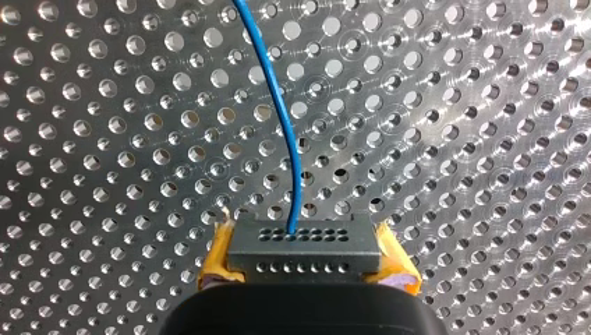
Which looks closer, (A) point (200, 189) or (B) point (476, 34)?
(B) point (476, 34)

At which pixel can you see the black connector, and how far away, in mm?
(304,244), 116 mm

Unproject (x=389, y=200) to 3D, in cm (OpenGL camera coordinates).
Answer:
(5.4, -1.2, -24.4)

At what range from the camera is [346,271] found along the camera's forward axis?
0.372 feet

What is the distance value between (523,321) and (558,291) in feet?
0.098

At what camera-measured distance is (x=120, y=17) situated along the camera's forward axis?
210 millimetres

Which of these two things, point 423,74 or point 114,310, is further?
point 114,310

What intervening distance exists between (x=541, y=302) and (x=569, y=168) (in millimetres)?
91

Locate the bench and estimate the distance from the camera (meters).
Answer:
[452,140], 0.230 meters

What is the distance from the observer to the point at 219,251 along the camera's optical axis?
12.1 centimetres

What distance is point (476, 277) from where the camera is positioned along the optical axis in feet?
0.861

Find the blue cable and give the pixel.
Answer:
(289,140)

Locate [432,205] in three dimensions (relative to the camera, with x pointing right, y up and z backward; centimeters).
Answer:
(7.9, -1.5, -24.5)

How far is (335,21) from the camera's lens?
0.209m

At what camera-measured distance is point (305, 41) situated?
0.212m

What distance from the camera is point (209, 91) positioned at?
22.3 cm

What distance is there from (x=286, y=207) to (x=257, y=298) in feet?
0.548

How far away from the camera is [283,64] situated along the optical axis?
217 mm

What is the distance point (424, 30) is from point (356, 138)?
64 millimetres

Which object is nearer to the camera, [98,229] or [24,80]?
[24,80]
